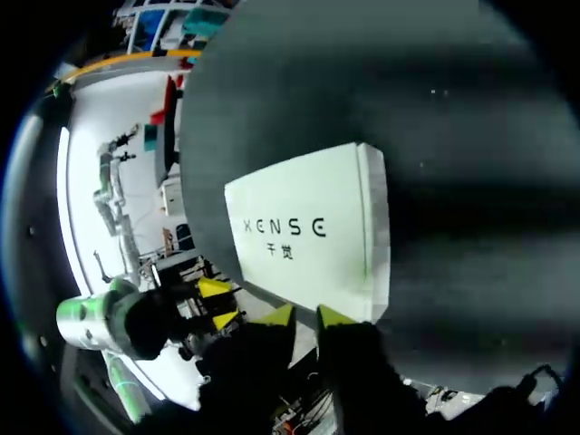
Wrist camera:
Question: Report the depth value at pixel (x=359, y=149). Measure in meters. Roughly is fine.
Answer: 0.11 m

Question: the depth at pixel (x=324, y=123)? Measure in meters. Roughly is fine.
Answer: 0.17 m

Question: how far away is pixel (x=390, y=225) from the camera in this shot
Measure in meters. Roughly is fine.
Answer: 0.15 m

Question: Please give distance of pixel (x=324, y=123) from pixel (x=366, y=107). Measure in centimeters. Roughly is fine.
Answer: 5 cm

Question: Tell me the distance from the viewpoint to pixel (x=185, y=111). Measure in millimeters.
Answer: 483 mm

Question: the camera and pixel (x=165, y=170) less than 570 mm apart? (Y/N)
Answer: N

